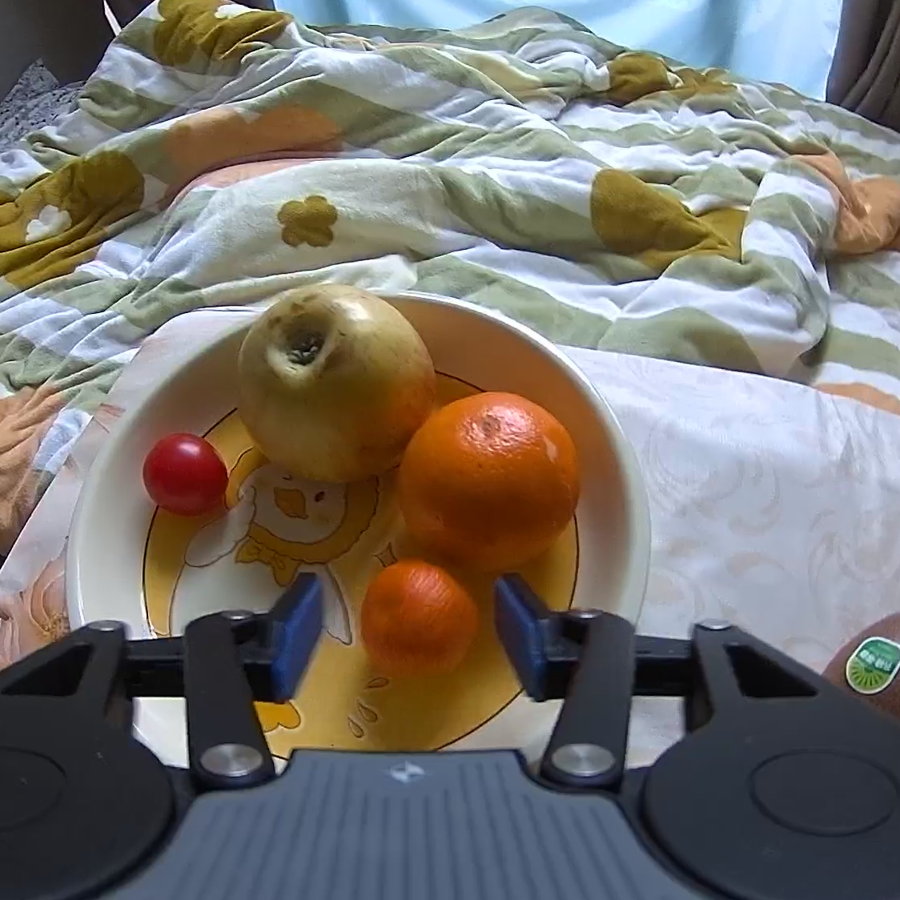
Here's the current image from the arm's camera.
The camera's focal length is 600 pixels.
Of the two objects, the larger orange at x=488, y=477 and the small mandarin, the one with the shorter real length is the small mandarin.
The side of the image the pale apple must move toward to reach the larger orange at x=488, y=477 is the right.
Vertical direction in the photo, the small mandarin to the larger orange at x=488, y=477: up.
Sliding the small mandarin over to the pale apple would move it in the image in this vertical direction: up.
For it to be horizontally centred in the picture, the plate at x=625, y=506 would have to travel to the left.
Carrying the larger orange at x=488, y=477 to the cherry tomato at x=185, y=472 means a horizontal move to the left in the frame.
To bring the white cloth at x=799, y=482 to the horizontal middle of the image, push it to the left.
